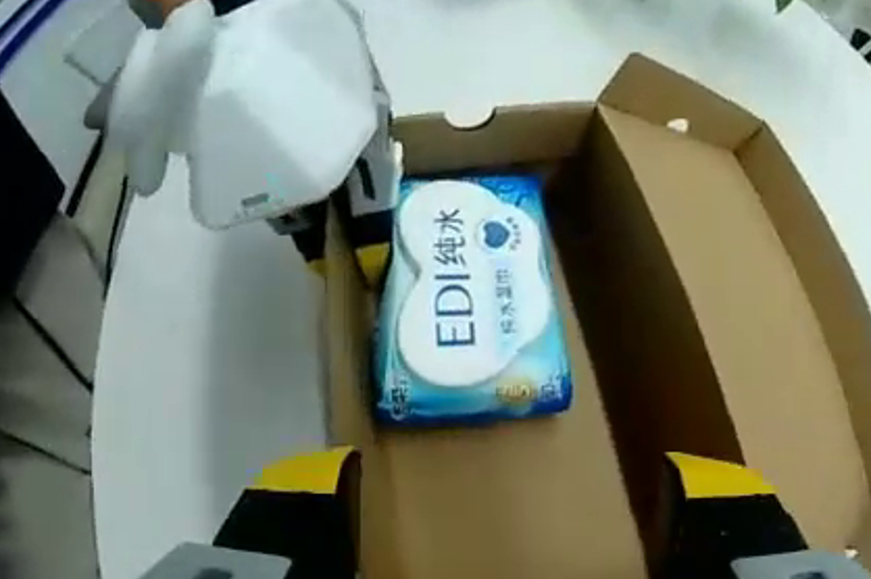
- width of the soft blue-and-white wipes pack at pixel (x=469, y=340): 8.4 cm
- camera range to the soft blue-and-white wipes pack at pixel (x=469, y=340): 19.7 cm
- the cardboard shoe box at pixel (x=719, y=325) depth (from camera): 18.3 cm
